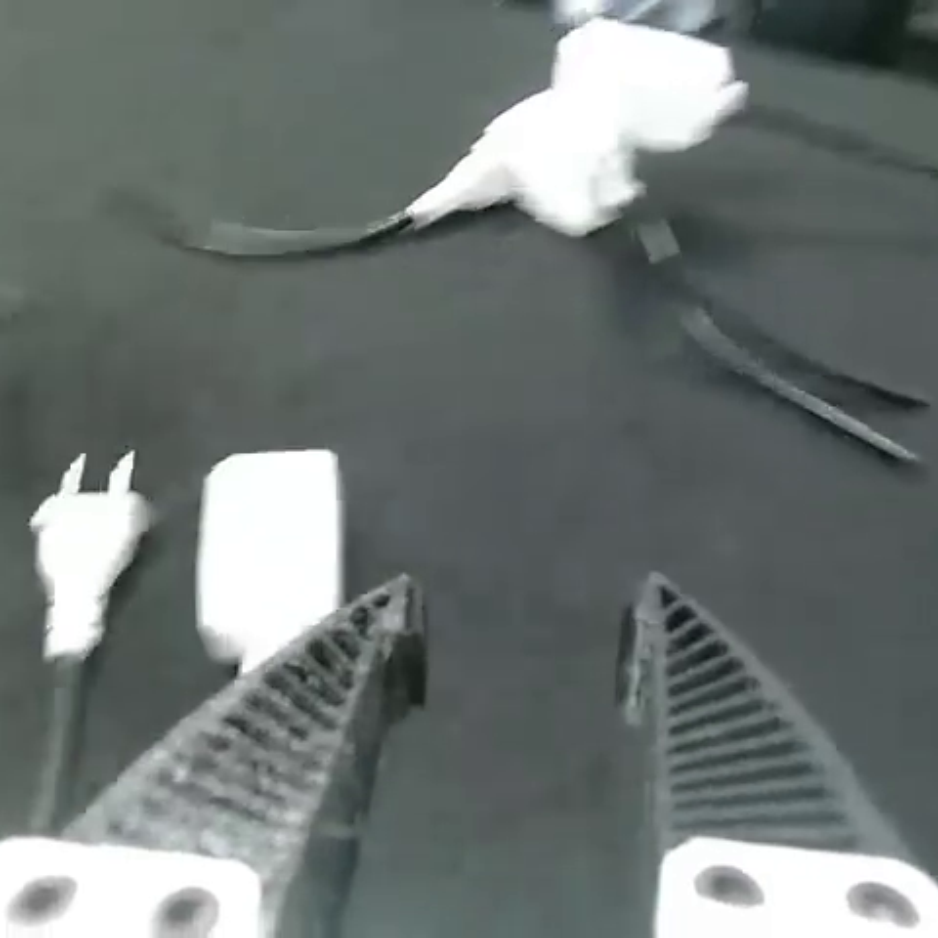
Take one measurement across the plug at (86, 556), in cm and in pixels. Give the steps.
Physical span ~ 2.5 cm
Edges: (35, 562), (136, 551)
Span in pixels = sqrt((136 - 35)**2 + (562 - 551)**2) = 102 px
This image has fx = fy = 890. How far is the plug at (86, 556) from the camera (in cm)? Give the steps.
Depth = focal length * physical span / span in pixels = 890 * 2.5 / 102 = 21.8 cm
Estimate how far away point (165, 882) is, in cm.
7.3
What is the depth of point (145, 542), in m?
0.23
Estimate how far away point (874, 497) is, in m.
0.24
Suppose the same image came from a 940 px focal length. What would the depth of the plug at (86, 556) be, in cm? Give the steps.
Depth = focal length * physical span / span in pixels = 940 * 2.5 / 102 = 23.0 cm
